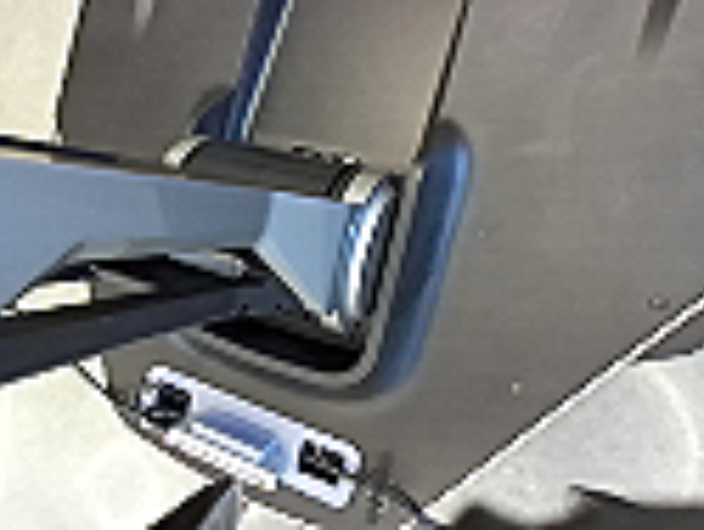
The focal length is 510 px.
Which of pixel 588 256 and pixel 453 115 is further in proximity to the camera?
pixel 453 115

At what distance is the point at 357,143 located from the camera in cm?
45.1

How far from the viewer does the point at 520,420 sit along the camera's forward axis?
1.205 feet

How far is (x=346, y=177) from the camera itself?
0.359 metres

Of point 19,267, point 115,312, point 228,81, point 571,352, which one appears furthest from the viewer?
point 228,81

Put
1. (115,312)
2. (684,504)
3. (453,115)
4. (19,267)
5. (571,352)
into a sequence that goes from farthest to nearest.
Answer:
(684,504), (453,115), (571,352), (115,312), (19,267)

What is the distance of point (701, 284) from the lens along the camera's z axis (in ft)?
1.113

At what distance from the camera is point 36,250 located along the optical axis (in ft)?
0.496

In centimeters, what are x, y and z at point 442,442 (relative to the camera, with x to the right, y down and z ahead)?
(6.7, 13.3, 38.4)

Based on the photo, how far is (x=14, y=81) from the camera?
3.097 feet

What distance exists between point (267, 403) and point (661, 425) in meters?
0.486

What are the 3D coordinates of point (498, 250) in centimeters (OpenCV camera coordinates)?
(10.6, -1.0, 37.5)

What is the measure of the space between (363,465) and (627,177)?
0.946 feet

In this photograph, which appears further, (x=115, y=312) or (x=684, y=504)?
(x=684, y=504)

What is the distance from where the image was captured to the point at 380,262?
365 mm

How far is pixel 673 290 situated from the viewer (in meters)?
0.344

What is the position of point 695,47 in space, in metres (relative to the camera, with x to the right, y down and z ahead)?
(0.229, -0.145, 0.349)

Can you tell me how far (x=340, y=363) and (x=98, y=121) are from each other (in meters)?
0.362

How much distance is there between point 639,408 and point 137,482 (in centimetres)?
83.7

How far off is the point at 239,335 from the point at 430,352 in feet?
0.565

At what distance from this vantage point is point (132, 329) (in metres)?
0.210

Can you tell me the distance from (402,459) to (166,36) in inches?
17.73

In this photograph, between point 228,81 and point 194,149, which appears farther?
point 228,81
